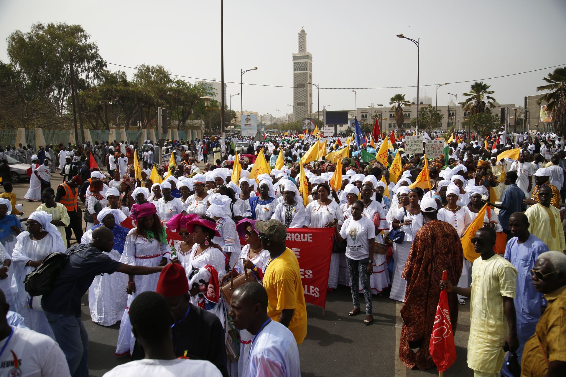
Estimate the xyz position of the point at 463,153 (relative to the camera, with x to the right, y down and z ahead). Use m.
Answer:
(9.17, -1.79, 21.95)

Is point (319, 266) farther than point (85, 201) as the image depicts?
No

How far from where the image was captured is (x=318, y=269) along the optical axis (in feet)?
20.1

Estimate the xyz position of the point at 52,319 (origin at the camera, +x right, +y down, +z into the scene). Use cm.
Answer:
(-212, 120, 396)

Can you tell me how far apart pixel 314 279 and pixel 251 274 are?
2.14 metres

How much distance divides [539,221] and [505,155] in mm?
9056

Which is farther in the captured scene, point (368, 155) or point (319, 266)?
point (368, 155)

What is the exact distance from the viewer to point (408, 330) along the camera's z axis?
4.91 meters

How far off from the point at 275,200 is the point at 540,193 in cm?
416

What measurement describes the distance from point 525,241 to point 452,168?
7.75m

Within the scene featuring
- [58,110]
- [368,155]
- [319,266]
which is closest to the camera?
[319,266]

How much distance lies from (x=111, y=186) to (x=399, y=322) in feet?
26.5

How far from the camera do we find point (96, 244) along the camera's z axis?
162 inches

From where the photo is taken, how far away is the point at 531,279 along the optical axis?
4.65m

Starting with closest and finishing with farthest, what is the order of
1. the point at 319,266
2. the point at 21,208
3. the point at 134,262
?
the point at 134,262, the point at 319,266, the point at 21,208

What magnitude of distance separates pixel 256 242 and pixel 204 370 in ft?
8.04

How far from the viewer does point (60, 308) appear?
12.9 ft

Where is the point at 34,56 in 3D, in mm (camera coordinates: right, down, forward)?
(-28612, -15128, 49625)

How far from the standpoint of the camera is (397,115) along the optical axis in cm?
6000

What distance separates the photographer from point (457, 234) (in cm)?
482

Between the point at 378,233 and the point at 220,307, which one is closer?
the point at 220,307

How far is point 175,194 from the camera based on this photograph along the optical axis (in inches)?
374

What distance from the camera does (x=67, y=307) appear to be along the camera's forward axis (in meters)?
3.93
